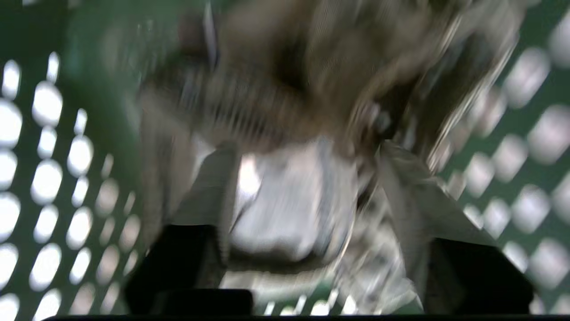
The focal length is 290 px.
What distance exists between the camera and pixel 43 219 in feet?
0.88

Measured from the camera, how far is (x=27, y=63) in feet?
0.69

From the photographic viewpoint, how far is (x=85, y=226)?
11.05 inches

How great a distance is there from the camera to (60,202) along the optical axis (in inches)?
10.32

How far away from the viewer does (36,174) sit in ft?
0.81

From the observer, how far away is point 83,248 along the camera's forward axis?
0.29 meters

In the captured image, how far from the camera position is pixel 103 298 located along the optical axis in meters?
0.33

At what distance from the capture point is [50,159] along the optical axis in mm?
240

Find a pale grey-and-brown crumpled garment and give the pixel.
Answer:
(290, 209)
